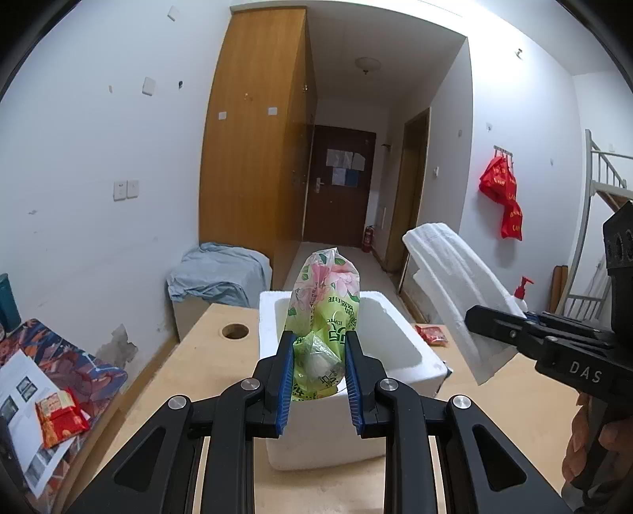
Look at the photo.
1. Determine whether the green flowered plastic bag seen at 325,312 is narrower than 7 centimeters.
Yes
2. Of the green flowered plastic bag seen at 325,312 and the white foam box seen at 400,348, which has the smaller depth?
The green flowered plastic bag
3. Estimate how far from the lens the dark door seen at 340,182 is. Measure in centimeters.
Approx. 383.8 centimeters
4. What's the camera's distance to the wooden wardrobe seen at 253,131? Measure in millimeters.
Approx. 1372 millimeters
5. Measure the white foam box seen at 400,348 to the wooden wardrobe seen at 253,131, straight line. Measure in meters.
Approx. 1.610 meters
